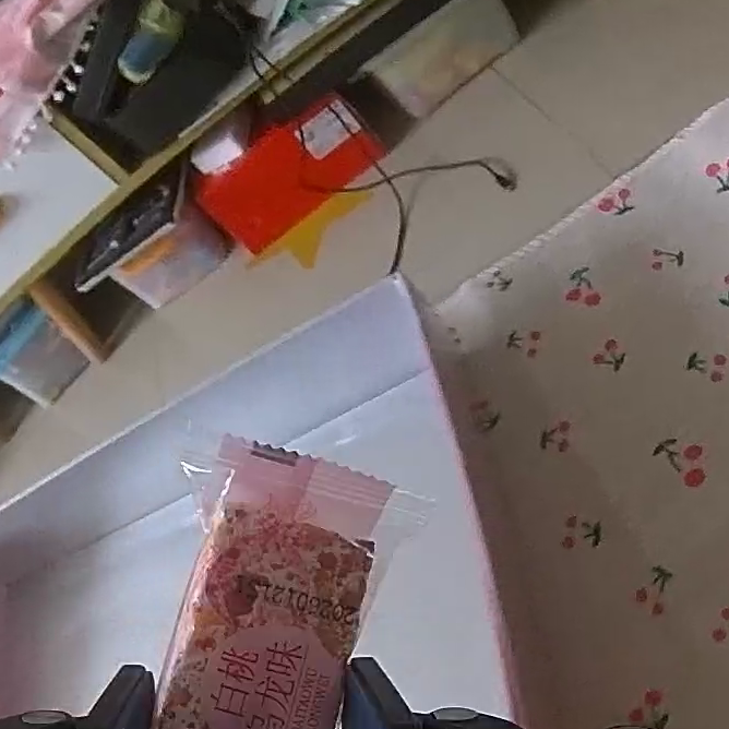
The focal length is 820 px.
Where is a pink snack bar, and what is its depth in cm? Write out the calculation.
Pixel: (267, 626)
Endpoints: (167, 660), (338, 710)
Size in the image = sqrt((338 - 167)**2 + (710 - 660)**2) = 178 px
Physical size ~ 2.9 cm
Depth = focal length * physical size / size in the image = 820 * 2.9 / 178 = 13.4 cm
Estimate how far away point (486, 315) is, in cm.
28.8
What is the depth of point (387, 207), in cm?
93.7
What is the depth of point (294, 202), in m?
1.012
